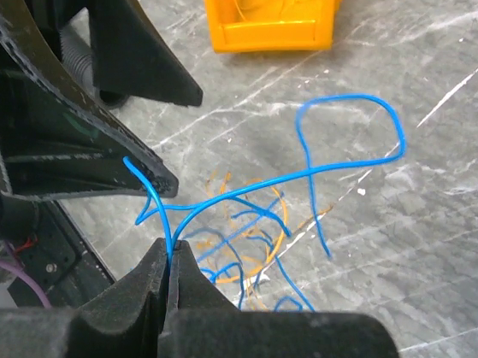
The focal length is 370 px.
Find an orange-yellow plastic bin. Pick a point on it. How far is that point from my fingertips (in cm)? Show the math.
Where the fingertips would meet: at (171, 245), depth ≈ 14.9 cm
Orange-yellow plastic bin: at (258, 23), depth ≈ 36.2 cm
Ahead = object depth - fingertip depth = 36.2 - 14.9 = 21.3 cm
Right of the fingertips ≈ 7.7 cm
Down from the fingertips ≈ -19.1 cm
Distance = √(ahead² + right² + down²) = √(21.3² + 7.7² + (-19.1)²) = 29.6 cm
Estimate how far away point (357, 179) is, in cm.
35.0
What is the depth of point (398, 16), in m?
0.357
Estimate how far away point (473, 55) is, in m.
0.328
